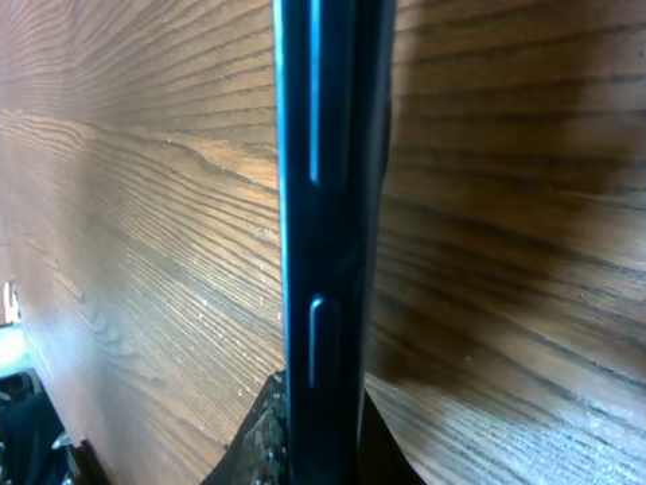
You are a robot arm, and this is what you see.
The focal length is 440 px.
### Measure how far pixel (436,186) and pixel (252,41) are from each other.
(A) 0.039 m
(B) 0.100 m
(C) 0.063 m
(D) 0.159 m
(B)

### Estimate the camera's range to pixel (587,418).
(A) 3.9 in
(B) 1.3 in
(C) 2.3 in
(A)

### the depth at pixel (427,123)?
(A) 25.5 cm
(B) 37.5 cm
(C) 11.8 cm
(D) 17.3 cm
(C)

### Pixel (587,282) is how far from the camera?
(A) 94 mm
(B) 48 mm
(A)

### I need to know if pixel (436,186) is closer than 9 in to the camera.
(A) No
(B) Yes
(B)

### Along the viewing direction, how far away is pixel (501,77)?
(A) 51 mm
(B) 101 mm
(B)

